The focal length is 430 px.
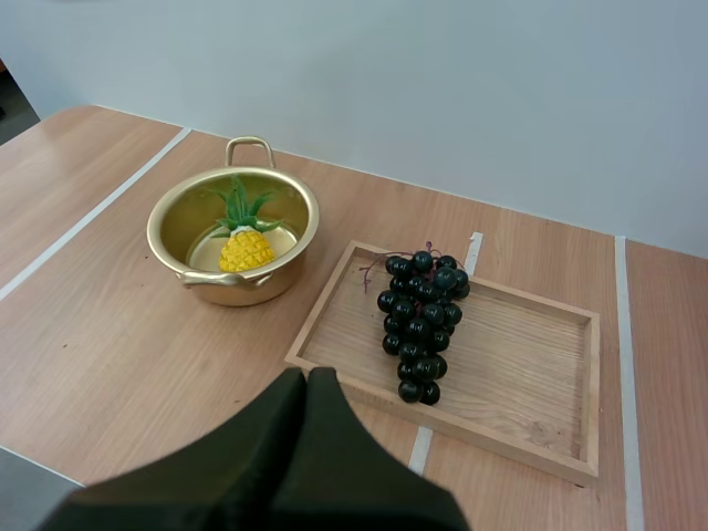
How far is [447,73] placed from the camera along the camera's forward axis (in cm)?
45.2

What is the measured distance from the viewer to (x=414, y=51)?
44.8 centimetres

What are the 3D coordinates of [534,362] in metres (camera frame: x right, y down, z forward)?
(0.163, 0.086, 0.397)

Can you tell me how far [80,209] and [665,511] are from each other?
2.193ft

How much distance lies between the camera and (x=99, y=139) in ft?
2.06

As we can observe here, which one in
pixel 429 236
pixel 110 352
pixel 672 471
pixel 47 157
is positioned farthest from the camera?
pixel 47 157

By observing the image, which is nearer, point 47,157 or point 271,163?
point 271,163

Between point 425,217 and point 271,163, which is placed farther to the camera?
point 425,217

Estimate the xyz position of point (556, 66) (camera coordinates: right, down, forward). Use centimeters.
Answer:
(19.1, -19.6, 41.0)

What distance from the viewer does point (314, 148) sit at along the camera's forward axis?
23.37 inches

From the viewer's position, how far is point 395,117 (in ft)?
1.69

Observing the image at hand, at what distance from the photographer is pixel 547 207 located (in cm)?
52.9

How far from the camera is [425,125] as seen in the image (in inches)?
19.97

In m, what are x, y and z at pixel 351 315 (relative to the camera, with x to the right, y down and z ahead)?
(-0.008, 0.046, 0.426)

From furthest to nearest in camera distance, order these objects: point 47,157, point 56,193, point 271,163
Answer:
1. point 47,157
2. point 56,193
3. point 271,163

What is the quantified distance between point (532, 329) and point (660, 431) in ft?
0.43

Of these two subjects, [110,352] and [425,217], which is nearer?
[110,352]

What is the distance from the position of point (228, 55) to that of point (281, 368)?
0.40 m

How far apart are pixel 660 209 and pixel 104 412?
601mm

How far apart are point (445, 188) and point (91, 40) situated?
0.53 meters

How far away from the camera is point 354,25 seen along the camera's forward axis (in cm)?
45.0

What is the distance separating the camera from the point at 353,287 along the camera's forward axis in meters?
0.45

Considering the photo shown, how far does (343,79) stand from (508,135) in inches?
7.90
